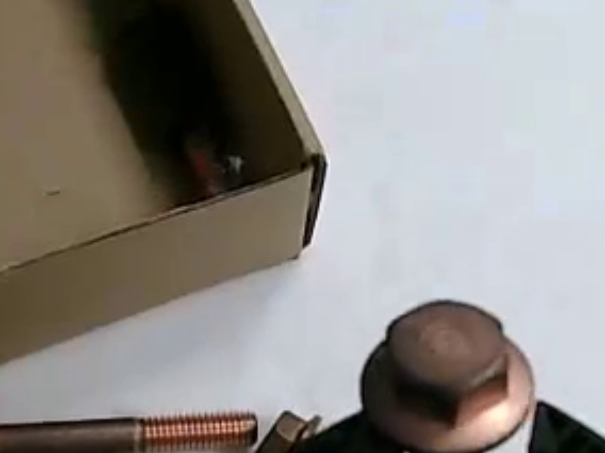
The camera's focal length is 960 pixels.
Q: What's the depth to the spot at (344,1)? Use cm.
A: The camera is 34.1 centimeters from the spot at (344,1).
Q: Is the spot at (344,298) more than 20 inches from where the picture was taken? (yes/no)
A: No
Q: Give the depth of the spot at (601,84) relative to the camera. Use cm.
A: The depth is 33.4 centimeters.
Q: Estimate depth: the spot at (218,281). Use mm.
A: Depth: 283 millimeters.
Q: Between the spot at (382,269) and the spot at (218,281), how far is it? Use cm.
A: Roughly 4.9 centimeters in a straight line.
